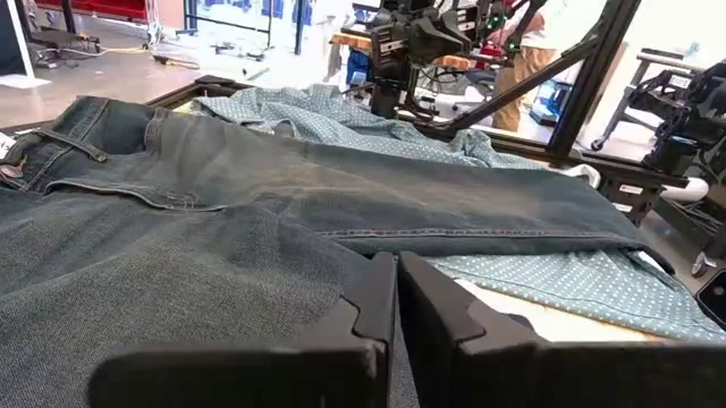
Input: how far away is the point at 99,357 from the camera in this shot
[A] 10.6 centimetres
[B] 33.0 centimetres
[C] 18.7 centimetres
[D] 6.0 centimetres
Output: C
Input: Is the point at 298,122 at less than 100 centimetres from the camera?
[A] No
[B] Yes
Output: B
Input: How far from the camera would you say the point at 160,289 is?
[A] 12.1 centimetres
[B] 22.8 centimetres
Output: B
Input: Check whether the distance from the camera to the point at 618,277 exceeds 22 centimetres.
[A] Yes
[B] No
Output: A
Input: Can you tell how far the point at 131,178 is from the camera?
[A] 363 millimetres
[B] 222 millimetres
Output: A
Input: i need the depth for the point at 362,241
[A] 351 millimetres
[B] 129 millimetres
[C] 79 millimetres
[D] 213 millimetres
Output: A
